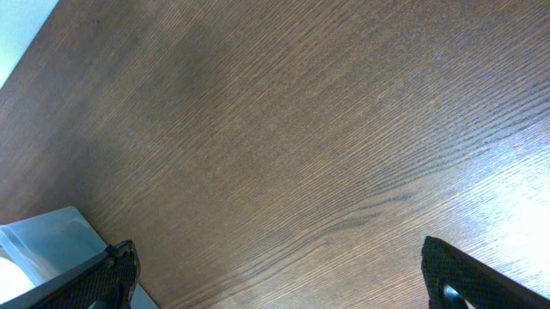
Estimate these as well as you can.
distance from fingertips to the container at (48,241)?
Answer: 361 mm.
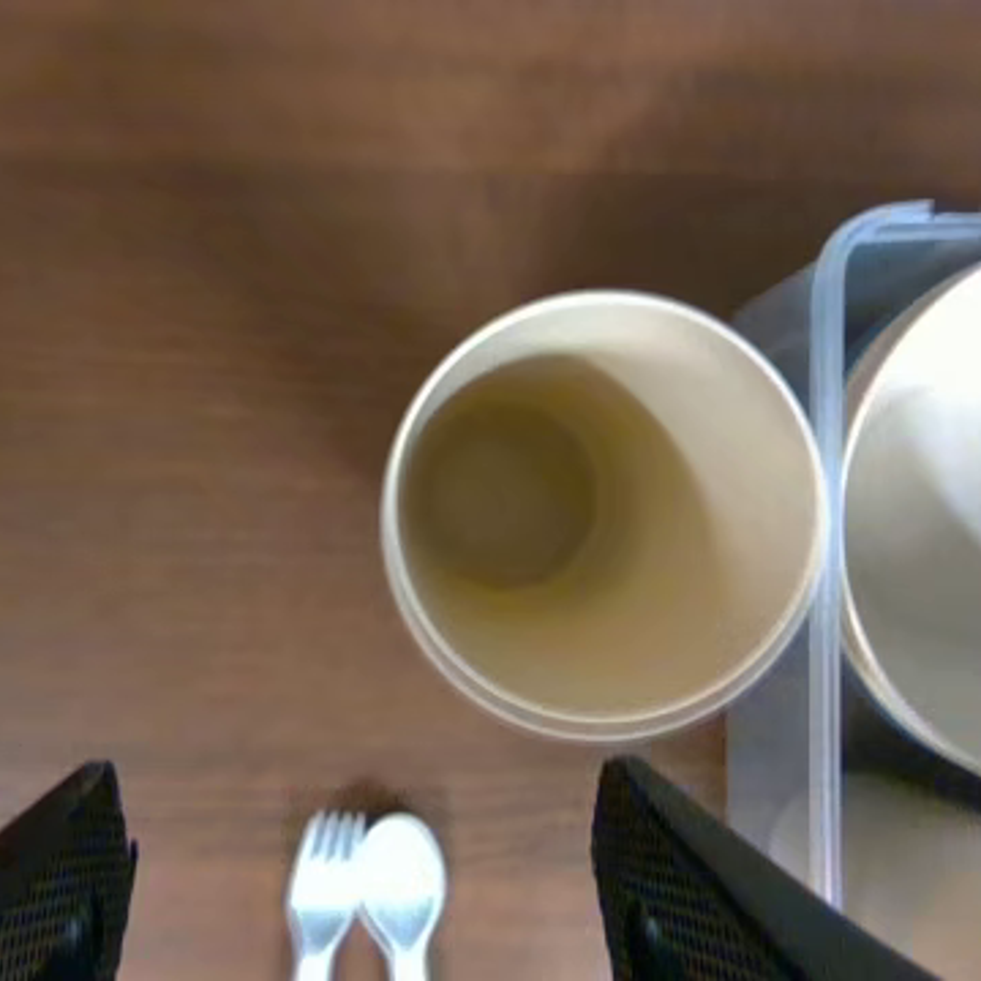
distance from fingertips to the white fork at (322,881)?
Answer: 279 mm.
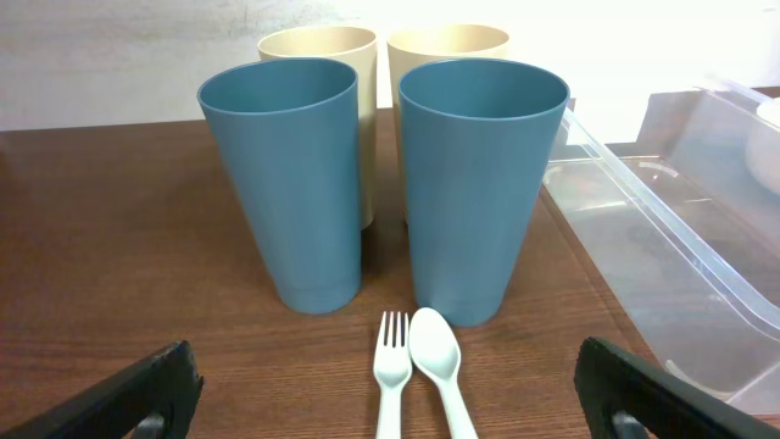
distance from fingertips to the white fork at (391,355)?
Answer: 182 mm.
